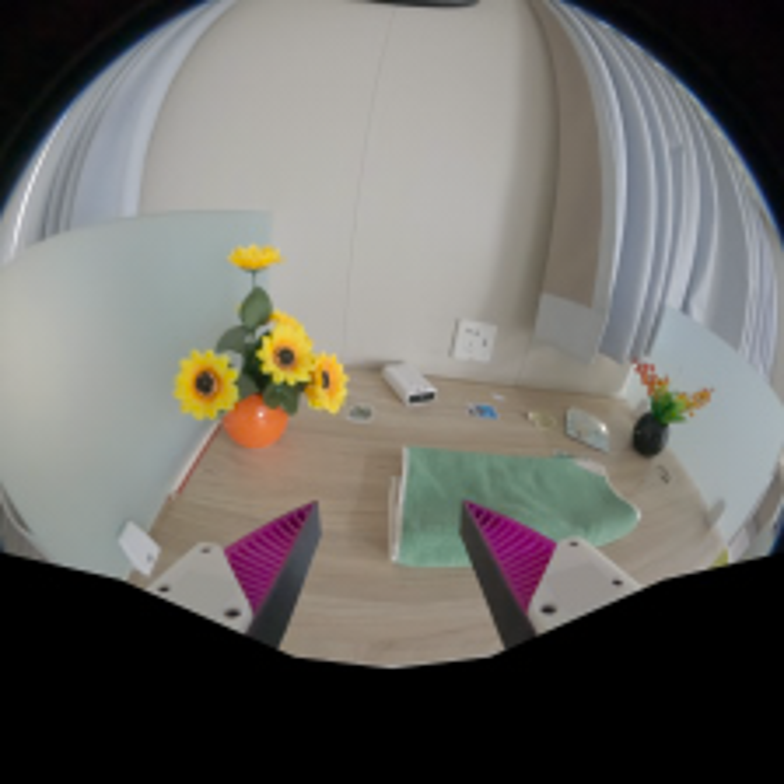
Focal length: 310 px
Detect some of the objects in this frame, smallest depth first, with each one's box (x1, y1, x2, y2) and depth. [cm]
yellow sunflower: [175, 350, 238, 420]; 26.3 cm
yellow sunflower: [228, 245, 284, 273]; 27.8 cm
yellow sunflower: [256, 326, 315, 385]; 31.4 cm
yellow sunflower: [304, 354, 350, 413]; 35.9 cm
green cloth: [399, 448, 637, 567]; 36.5 cm
orange vase: [224, 396, 287, 448]; 36.7 cm
white power adapter: [382, 364, 438, 406]; 58.2 cm
white wall socket: [452, 318, 497, 360]; 64.3 cm

